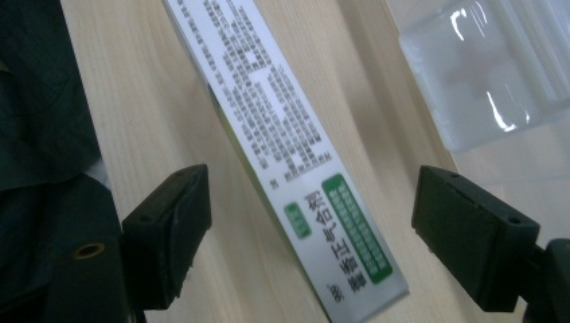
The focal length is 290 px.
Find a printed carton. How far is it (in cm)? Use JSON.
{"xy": [269, 106], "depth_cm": 9.4}
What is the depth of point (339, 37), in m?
0.21
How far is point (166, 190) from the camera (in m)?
0.08
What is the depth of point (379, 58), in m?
0.21
